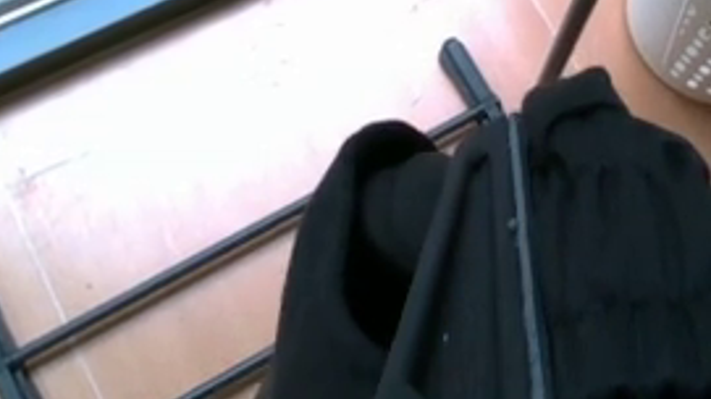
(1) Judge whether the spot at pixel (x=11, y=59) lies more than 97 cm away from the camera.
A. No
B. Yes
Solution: B
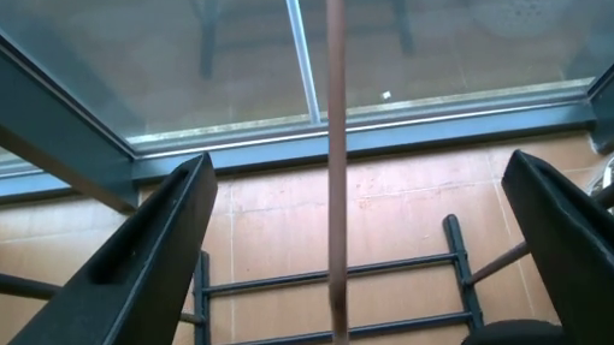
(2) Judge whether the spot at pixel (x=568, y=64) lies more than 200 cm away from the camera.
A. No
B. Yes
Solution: A
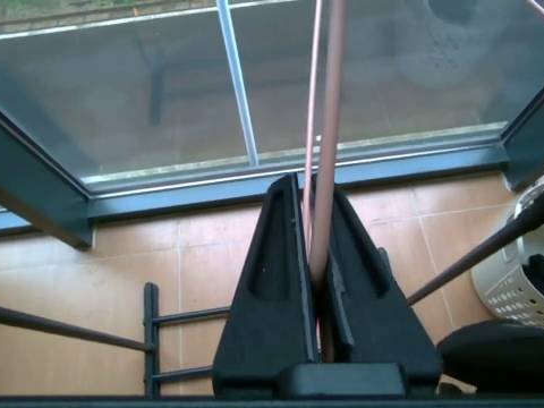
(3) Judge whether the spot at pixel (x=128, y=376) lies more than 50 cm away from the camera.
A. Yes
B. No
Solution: A
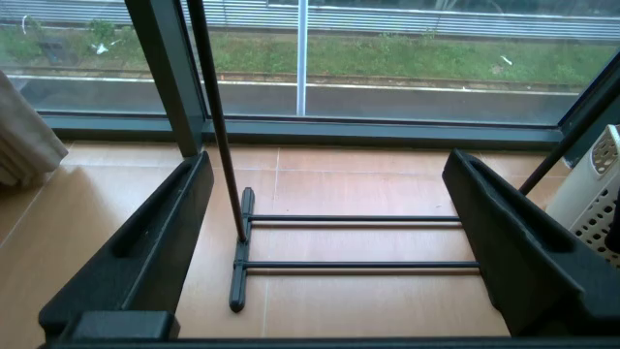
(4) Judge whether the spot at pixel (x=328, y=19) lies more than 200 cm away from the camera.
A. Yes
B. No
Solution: B
